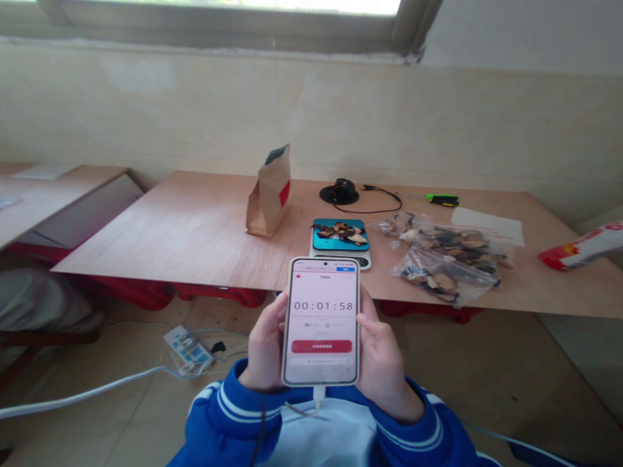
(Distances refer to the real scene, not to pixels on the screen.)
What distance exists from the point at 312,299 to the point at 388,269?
0.286 metres

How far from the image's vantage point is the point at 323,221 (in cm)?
51.7

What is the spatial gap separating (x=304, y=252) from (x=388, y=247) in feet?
0.649

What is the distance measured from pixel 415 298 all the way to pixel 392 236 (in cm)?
19.9

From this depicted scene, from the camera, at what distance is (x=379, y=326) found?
0.616ft

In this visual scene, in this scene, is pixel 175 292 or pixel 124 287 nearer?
pixel 124 287

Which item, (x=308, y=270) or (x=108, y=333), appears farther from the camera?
(x=108, y=333)

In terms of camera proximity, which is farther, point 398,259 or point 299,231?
point 299,231

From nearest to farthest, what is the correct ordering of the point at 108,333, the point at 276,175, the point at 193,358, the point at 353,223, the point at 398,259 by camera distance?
the point at 276,175, the point at 398,259, the point at 353,223, the point at 193,358, the point at 108,333

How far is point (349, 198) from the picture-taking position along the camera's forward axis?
2.110 ft

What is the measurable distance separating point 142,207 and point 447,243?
77.6 centimetres

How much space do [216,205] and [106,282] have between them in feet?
1.768

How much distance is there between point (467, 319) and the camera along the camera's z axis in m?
0.924

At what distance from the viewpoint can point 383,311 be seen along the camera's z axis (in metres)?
0.955

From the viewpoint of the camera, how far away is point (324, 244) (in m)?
0.467

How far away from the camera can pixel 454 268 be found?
0.420m

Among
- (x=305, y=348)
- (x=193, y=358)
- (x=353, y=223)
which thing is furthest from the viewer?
(x=193, y=358)

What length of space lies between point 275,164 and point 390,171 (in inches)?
17.62

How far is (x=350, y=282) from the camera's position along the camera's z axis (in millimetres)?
225

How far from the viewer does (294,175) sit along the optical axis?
0.666m

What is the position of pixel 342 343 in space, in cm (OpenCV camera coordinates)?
(3.2, 14.9, 21.0)

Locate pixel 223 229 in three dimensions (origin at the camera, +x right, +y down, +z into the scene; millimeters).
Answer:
(-223, -12, 524)

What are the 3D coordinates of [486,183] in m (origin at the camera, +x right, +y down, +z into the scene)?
(0.572, -0.219, 0.682)
